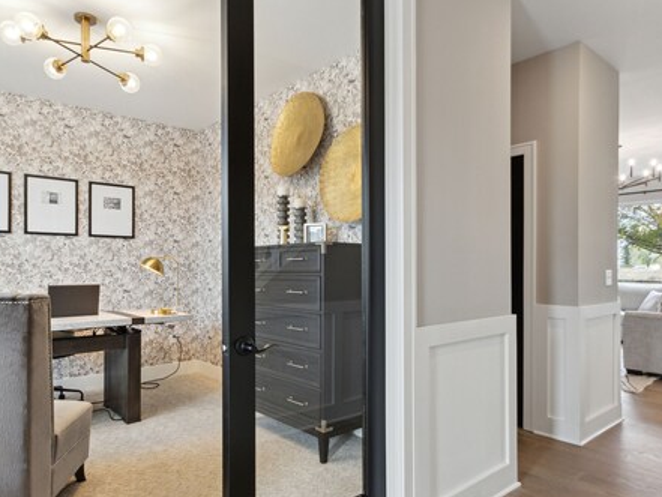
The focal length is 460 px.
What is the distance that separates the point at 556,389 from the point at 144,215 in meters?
4.09

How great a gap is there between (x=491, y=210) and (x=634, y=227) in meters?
8.08

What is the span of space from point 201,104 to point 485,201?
3049 millimetres

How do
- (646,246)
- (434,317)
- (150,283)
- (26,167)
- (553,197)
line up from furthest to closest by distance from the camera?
(646,246) > (150,283) > (26,167) > (553,197) > (434,317)

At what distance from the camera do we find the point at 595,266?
3.37 meters

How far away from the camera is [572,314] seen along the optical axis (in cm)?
319

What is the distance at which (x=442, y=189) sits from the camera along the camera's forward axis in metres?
2.12

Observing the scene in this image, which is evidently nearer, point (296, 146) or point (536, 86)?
point (296, 146)

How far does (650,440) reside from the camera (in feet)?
10.7

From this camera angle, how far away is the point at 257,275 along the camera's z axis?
5.21 ft

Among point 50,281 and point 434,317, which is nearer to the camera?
point 434,317

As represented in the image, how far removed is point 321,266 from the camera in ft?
7.25

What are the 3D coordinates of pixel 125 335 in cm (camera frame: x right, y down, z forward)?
(-158, 67, 343)

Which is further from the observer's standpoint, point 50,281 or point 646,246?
point 646,246

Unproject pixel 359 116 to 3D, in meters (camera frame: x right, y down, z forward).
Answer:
(0.12, -0.58, 2.00)

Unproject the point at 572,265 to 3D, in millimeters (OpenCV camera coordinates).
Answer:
(1643, 112, 3212)

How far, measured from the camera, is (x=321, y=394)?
2.15m

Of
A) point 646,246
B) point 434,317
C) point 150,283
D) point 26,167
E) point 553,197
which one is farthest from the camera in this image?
point 646,246

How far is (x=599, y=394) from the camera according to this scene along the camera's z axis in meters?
3.40

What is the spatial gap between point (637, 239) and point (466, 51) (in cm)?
835

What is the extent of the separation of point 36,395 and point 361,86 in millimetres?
1918

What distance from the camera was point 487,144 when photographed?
2382 millimetres

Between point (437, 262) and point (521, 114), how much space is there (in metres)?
1.99
